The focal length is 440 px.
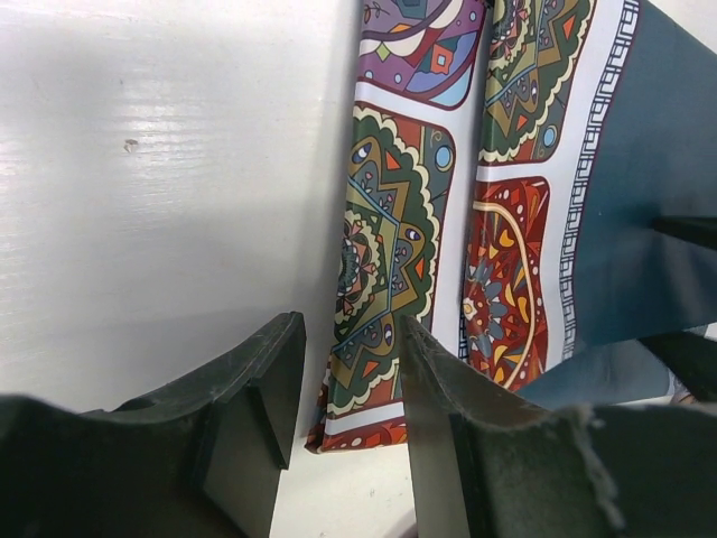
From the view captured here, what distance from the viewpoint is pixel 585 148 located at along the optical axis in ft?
0.695

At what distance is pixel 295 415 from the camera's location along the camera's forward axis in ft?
0.426

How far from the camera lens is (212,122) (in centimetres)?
12.8

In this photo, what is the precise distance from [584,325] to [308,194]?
7.09 inches

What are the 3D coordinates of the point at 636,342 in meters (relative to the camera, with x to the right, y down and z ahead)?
(0.186, 0.047, 0.296)

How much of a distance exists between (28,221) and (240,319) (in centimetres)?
6.5

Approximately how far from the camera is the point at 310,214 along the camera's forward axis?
153 mm

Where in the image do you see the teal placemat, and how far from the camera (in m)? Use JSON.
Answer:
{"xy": [391, 247], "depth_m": 0.163}

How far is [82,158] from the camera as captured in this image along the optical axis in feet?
0.371

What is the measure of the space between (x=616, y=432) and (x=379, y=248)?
5.10 inches

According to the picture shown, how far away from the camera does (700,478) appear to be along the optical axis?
30 millimetres

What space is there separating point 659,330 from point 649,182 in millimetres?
100

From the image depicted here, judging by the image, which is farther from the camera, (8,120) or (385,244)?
(385,244)

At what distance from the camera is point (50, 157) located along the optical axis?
110mm

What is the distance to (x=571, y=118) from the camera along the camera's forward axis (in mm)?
200

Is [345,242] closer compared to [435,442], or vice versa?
[435,442]

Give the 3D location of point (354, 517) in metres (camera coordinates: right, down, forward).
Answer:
(-0.004, 0.114, 0.204)

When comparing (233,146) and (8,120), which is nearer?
(8,120)
